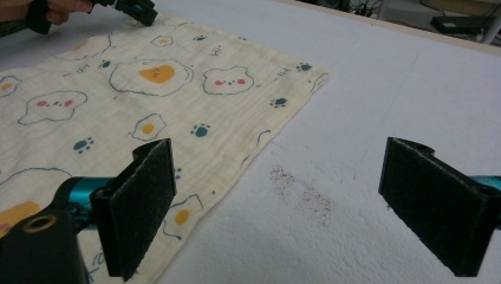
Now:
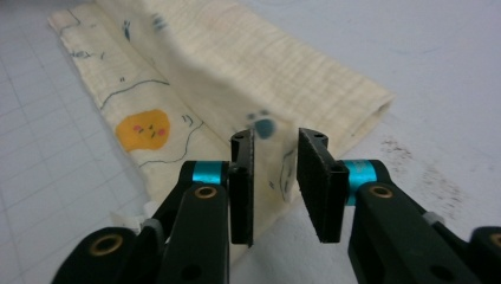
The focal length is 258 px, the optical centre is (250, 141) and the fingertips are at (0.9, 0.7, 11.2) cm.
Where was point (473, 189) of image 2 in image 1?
[340, 198]
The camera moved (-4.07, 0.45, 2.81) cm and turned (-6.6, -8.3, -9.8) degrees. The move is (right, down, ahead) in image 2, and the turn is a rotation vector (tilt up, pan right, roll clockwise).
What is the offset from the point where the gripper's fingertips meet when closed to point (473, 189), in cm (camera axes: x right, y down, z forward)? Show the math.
Same point in image 1: (340, 198)
Lens distortion: small
With the camera's turn undone = (340, 198) rotated by (6.6, 8.3, 9.8) degrees = (372, 188)
Disparity in x = 372 − 473 = -101 px
Pixels from centre = 372 − 250 = 122 px
Depth = (focal length × move right − pixels from centre × move ahead) ÷ disparity = (258 × (-4.07) − 122 × 2.81) ÷ (-101) = (-1050.06 − 342.82) ÷ (-101) = -1392.88 ÷ (-101) = 13.8 cm
Right of the camera ≈ 12.1 cm
Down from the camera ≈ 2.6 cm
From the fingertips = (right, down, depth) − fingertips = (12.1, 2.6, 13.8) − (0.9, 0.7, 11.2) = (11.2, 1.9, 2.6) cm
Would the fingertips close on that exact spot? no
